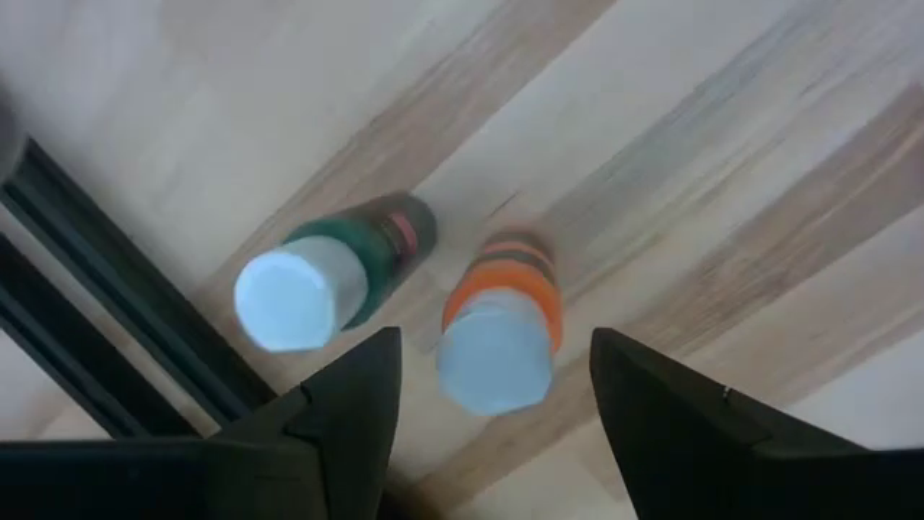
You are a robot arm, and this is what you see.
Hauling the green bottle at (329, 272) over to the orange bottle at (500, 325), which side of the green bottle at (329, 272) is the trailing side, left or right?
left
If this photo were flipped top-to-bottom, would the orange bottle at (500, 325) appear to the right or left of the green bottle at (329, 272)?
right
